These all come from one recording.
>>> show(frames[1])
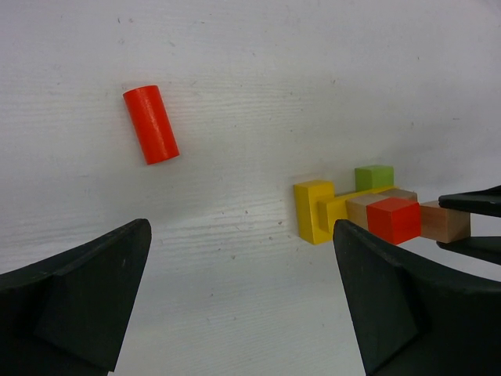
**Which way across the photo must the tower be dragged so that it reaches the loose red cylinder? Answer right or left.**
left

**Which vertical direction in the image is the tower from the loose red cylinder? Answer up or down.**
down

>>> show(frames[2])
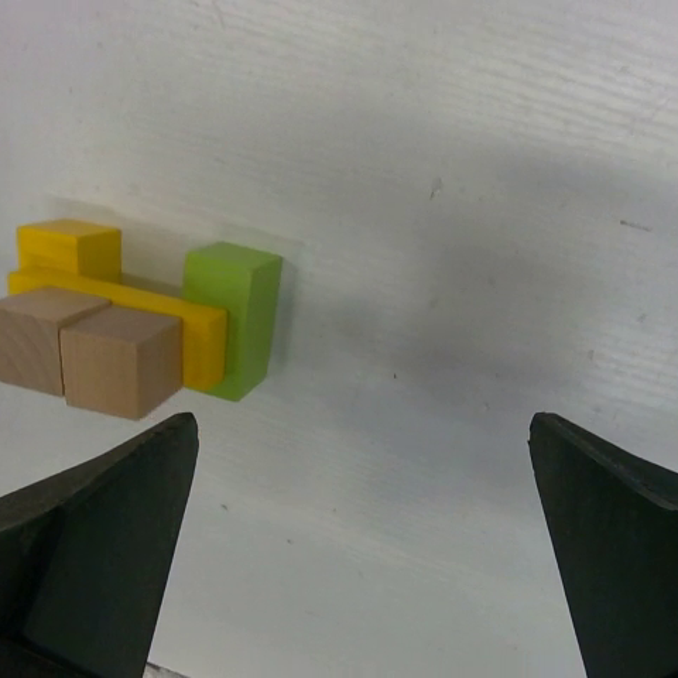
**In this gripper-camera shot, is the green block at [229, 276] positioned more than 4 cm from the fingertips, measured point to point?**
yes

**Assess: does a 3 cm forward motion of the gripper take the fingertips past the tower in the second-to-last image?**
no

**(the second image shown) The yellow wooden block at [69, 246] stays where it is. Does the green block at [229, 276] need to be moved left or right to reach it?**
left

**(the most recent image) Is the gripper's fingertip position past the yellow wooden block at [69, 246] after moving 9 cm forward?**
yes

